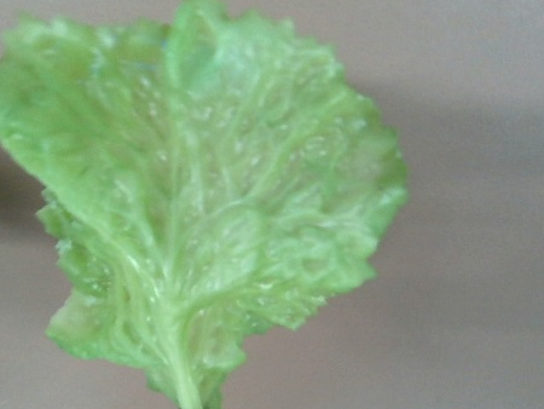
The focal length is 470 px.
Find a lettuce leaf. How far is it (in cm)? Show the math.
Position in the image: (196, 194)
Endpoints: (23, 22), (309, 315)
Size in the image = √((309 − 23)² + (315 − 22)²) = 409 px
Physical size ≈ 12.4 cm
Depth = focal length × physical size / size in the image = 470 × 12.4 / 409 = 14.2 cm
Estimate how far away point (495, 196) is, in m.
0.26
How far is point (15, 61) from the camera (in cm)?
12.8
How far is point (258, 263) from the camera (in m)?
0.14
